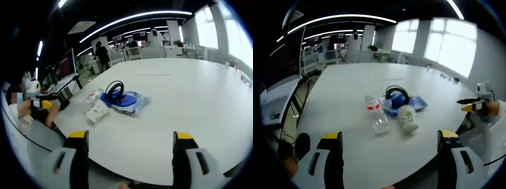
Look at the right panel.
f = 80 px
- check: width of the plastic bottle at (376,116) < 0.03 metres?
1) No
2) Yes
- 1) No
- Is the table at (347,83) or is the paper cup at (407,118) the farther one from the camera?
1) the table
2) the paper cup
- 1) the table
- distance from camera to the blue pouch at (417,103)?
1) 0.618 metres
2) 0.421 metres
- 2) 0.421 metres
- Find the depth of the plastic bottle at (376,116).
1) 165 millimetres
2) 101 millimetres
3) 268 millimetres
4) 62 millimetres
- 3) 268 millimetres
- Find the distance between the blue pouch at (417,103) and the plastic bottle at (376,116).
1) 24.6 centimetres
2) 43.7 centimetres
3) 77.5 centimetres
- 1) 24.6 centimetres
